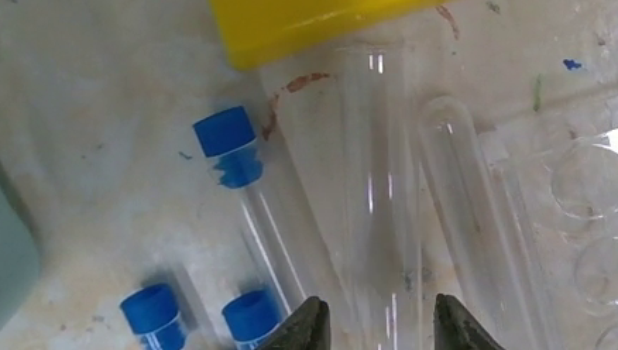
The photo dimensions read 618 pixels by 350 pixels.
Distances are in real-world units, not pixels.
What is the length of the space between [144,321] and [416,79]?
91mm

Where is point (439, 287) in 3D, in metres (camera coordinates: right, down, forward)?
(0.034, 0.029, 0.154)

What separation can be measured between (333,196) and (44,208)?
0.08 metres

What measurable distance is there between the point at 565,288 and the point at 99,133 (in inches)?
4.85

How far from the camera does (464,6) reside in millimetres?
135

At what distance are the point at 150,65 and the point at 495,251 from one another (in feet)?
0.31

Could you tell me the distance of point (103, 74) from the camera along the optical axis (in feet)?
0.51

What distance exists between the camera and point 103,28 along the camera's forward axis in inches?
6.04

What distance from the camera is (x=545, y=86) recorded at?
0.446 feet

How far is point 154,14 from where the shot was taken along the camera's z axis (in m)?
0.15

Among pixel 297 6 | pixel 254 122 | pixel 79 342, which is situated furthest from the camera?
pixel 79 342

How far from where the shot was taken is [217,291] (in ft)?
0.55

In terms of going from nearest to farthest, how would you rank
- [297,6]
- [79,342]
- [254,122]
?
1. [297,6]
2. [254,122]
3. [79,342]

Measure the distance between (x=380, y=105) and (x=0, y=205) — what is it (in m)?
0.10

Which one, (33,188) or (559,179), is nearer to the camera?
(559,179)

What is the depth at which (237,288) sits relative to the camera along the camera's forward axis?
165 mm

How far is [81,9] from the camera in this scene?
0.15 meters

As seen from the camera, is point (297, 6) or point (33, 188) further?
point (33, 188)

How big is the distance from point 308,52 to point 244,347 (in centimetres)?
7.6

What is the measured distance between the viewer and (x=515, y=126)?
5.50 inches

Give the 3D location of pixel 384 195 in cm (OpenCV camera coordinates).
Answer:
(1.9, 0.5, 15.0)

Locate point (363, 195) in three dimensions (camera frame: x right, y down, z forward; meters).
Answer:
(0.014, 0.005, 0.151)

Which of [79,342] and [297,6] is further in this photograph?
[79,342]
